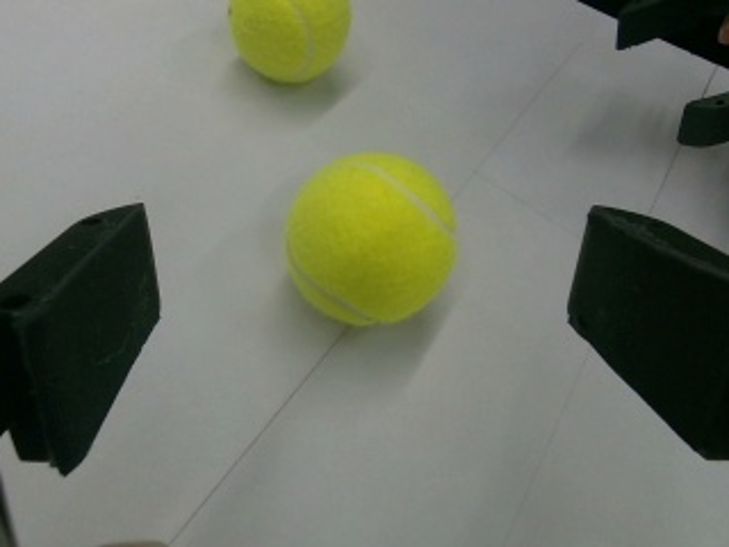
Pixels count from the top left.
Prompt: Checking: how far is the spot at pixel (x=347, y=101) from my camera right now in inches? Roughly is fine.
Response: approx. 11 inches

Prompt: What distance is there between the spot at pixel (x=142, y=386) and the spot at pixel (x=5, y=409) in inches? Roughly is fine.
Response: approx. 5 inches

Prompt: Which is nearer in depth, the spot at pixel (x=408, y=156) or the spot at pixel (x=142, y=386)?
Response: the spot at pixel (x=142, y=386)

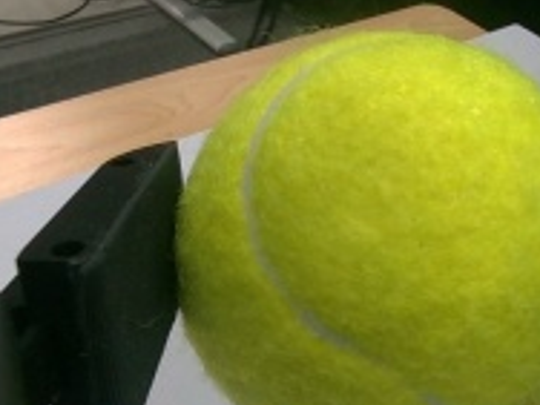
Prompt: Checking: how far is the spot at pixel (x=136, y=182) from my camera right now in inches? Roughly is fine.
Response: approx. 4 inches

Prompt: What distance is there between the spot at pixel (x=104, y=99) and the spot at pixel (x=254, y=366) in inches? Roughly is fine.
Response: approx. 16 inches

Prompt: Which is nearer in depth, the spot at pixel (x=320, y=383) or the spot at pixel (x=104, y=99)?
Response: the spot at pixel (x=320, y=383)

